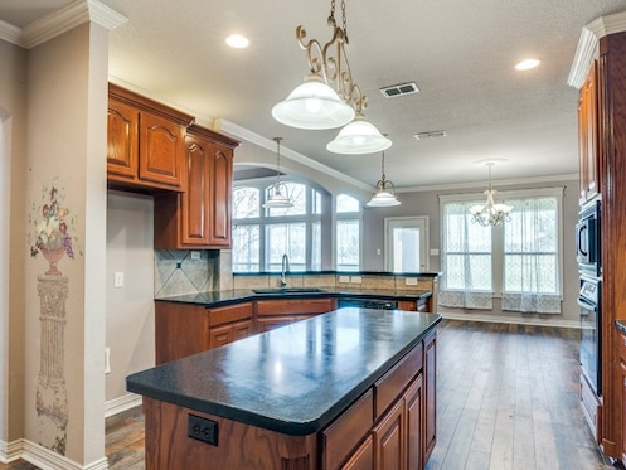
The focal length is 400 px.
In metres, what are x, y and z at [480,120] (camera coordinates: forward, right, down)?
(4.19, 1.71, -1.17)

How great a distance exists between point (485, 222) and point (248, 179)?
5.03 meters

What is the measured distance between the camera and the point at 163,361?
3471 millimetres

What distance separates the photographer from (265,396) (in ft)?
3.69

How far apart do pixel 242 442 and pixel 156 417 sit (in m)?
0.34

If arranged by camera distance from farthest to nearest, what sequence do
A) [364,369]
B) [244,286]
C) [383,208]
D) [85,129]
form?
[383,208], [244,286], [85,129], [364,369]

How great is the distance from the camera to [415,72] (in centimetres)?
306

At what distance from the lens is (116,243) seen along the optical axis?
3191mm

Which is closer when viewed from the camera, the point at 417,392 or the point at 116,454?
the point at 417,392

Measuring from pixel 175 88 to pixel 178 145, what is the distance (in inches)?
20.8

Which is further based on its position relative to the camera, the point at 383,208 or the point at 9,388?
the point at 383,208

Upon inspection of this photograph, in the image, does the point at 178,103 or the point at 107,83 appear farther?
the point at 178,103

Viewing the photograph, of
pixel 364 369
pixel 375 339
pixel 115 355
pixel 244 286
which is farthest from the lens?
pixel 244 286

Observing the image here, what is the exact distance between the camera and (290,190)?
914 cm

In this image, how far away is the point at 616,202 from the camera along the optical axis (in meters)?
2.33

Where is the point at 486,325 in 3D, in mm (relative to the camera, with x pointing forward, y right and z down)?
(7158, 3081, 1619)

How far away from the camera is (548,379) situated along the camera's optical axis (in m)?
4.08

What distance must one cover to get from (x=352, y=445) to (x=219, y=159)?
3.07 meters

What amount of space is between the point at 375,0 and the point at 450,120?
7.38 ft

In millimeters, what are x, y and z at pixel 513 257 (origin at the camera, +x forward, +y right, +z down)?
(7363, 3629, 419)

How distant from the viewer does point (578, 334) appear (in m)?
6.31

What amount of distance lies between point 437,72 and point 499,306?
18.6ft

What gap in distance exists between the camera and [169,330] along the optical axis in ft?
11.3
